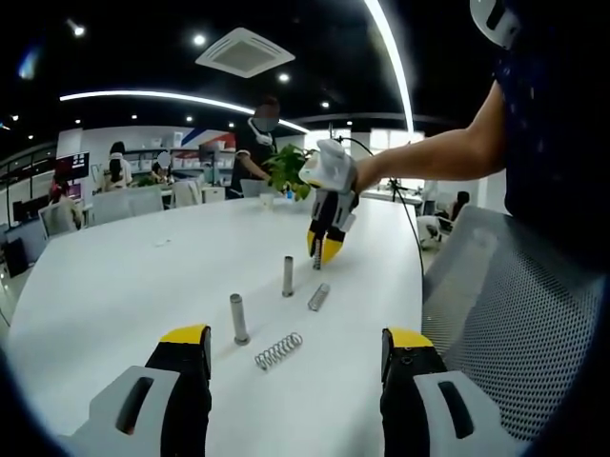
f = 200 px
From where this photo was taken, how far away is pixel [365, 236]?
approx. 60.1 centimetres

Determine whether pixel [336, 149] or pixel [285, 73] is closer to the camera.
pixel [336, 149]

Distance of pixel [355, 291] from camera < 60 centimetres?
yes

